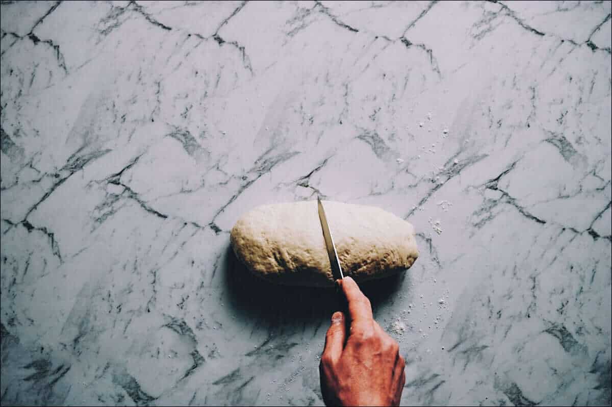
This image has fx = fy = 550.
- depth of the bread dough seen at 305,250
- 25.4 inches.
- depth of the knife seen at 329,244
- 25.4 inches.
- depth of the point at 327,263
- 25.6 inches.
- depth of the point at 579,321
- 29.1 inches.
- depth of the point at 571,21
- 29.2 inches.
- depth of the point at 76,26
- 28.4 inches.
